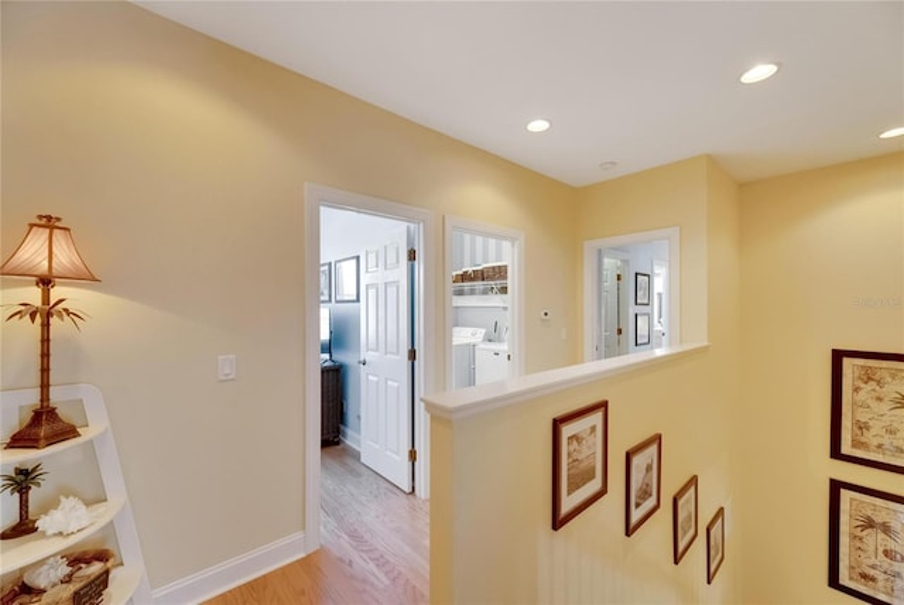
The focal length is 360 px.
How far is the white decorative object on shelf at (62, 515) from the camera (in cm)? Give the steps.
Opposite edges: (81, 500), (46, 535)
Physical size ≈ 17.7 cm
Size in the image = √((81 − 46)² + (535 − 500)²) = 49 px
Distance from the camera = focal length × physical size ÷ size in the image = 360 × 17.7 ÷ 49 = 130.0 cm
